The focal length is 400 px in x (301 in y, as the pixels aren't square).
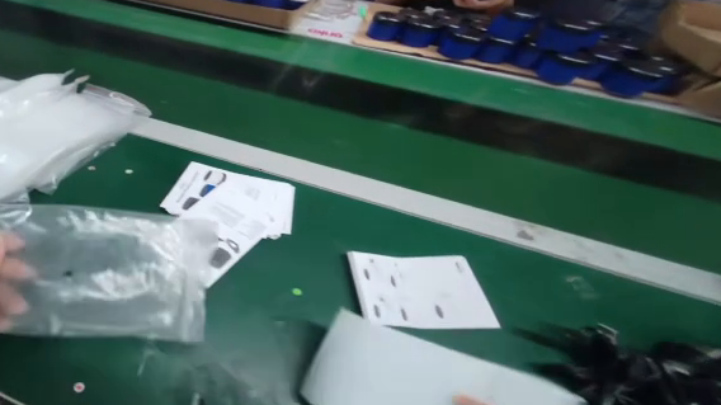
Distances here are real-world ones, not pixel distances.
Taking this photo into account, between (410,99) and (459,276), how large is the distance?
0.88 m

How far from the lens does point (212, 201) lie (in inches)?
14.05

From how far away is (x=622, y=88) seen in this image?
2.641 feet

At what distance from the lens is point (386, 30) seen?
28.66 inches

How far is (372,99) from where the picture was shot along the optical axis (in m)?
1.09

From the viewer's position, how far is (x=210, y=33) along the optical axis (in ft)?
2.10

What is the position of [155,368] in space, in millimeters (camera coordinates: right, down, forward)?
(-140, 153, 274)

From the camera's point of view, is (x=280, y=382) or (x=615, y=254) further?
(x=615, y=254)

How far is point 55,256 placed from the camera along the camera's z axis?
206 millimetres

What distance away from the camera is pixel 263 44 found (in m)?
0.66

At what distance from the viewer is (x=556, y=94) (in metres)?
0.76

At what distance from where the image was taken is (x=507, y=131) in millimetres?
1358

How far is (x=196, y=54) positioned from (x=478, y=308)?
2.820ft

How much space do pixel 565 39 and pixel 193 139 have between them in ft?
2.08

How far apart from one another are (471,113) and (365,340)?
113.7 centimetres

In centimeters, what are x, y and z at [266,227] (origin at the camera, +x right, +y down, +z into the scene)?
(-8.2, 3.0, 35.9)

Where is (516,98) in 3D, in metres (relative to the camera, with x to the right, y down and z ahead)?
(0.244, -0.229, 0.740)

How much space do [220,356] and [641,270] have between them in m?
0.40

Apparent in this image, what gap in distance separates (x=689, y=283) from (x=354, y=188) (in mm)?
308
